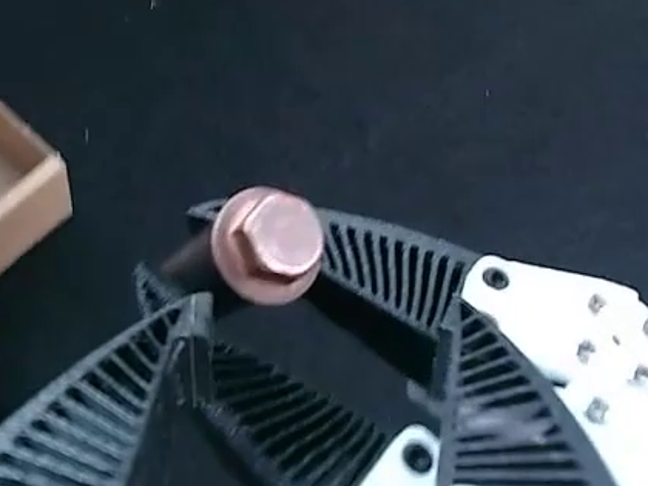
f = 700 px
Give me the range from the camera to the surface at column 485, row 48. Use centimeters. 39.9 cm
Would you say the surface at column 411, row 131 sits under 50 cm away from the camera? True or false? True
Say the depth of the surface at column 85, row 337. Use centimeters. 27.8 cm
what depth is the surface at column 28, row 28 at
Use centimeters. 32.6 cm
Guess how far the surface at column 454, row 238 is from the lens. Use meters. 0.342 m
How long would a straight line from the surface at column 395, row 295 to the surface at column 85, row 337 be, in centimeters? 17.7 cm
